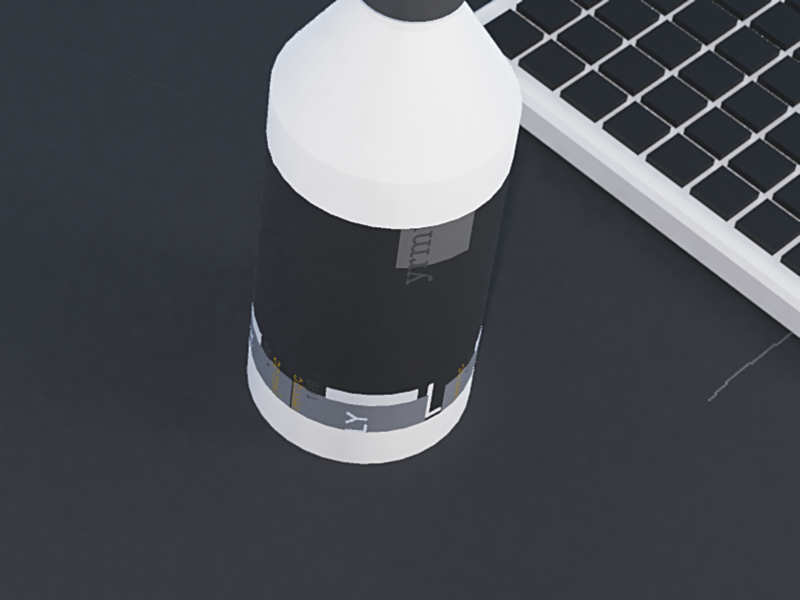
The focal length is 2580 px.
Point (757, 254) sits 81.3 cm from the camera.
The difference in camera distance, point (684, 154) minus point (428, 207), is 15.5 cm.
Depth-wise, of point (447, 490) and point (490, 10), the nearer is point (447, 490).
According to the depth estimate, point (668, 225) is 82.7 cm from the camera.
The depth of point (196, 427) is 76.5 cm.
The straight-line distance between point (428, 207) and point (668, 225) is 16.7 cm.
